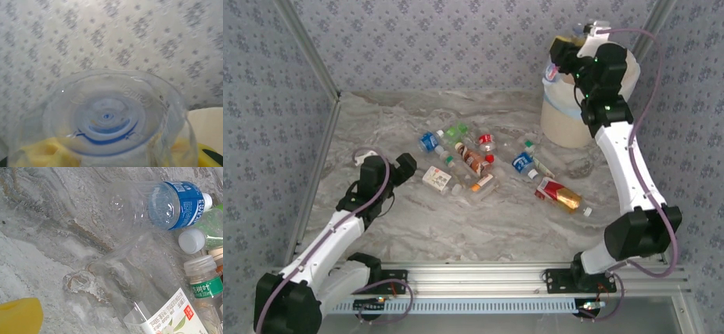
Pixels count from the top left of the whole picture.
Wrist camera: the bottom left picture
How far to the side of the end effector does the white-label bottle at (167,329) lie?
2.3 cm to the right
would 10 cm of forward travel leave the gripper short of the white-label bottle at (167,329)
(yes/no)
no
